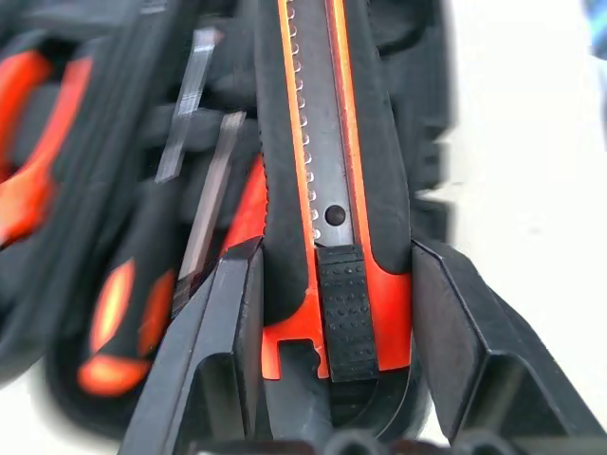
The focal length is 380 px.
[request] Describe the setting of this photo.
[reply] An open black tool case holding tools sits on a white surface.
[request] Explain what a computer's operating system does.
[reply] It manages the computer's hardware and lets other programs run on it.
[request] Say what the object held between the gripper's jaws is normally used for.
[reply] Cutting things
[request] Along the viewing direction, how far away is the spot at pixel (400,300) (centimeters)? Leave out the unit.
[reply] 9.7
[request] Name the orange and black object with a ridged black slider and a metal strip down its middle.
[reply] A utility knife
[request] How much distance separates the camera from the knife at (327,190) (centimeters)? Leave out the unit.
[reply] 10.3
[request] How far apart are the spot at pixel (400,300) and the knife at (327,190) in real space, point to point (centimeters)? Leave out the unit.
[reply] 3.5
